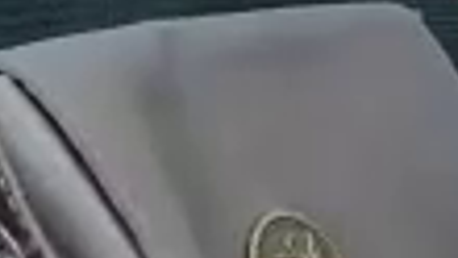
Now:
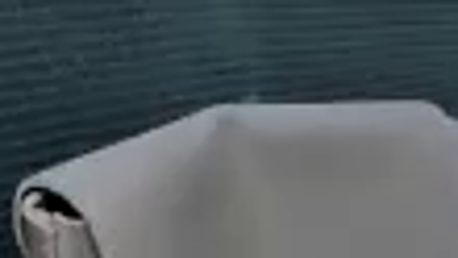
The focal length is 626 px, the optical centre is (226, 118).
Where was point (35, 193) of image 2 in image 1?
moved
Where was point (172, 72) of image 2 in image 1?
hidden
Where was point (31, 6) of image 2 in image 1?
out of view
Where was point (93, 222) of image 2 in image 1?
moved
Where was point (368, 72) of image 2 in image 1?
hidden
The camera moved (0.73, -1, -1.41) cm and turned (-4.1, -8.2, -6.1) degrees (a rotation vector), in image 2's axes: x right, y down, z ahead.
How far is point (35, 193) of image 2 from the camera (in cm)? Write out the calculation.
In image 1: it moved, so can't triangulate
Depth ≈ 13.1 cm
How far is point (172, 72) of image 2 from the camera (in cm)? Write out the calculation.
In image 1: hidden, so can't triangulate
Depth ≈ 19.2 cm
